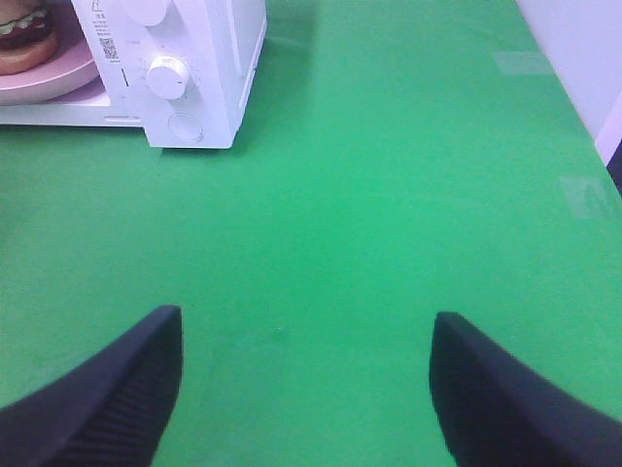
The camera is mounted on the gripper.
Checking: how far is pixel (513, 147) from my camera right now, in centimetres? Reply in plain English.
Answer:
I'd say 53.1 centimeters.
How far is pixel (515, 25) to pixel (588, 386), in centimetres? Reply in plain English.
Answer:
roughly 53.6 centimeters
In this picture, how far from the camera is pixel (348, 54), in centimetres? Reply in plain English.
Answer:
66.6 centimeters.
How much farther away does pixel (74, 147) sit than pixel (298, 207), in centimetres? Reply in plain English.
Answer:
7.3 centimeters farther.
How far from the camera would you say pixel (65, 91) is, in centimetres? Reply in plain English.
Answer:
I'd estimate 50.1 centimeters.
